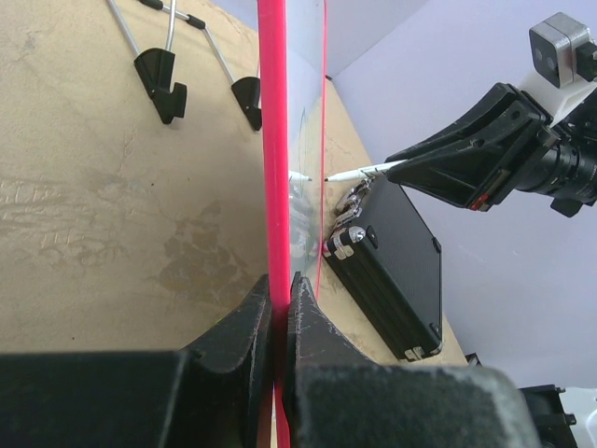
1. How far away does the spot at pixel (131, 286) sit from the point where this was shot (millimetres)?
Close to 248 mm.
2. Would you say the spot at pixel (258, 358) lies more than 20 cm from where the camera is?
No
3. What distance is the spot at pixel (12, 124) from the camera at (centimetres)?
About 23.6 cm.
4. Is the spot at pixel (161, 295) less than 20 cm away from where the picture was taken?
No
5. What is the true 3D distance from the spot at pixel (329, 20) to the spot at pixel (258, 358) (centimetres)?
It comes to 80.4 cm.
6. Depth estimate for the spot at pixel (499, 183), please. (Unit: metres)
The spot at pixel (499, 183) sits about 0.320 m away.
